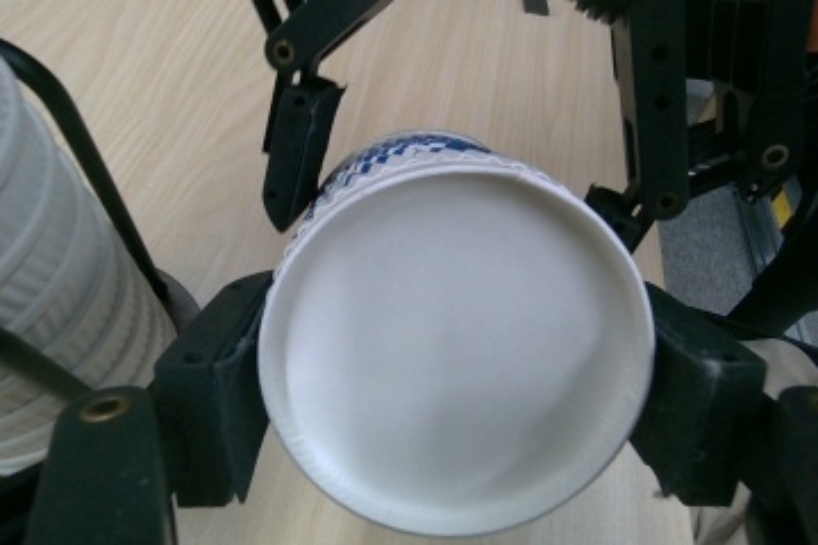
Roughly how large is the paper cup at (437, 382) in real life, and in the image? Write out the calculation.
Real span ≈ 6.1 cm
Opposite edges: (370, 517), (542, 173)
Span in the image = √((542 - 370)² + (517 - 173)²) = 385 px
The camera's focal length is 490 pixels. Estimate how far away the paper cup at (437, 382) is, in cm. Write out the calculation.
Depth = focal length · real span / span in the image = 490 · 6.1 / 385 = 7.8 cm
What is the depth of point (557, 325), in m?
0.08
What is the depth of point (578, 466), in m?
0.08
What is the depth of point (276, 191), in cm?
13.3
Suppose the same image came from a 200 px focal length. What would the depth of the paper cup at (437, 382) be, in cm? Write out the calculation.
Depth = focal length · real span / span in the image = 200 · 6.1 / 385 = 3.2 cm
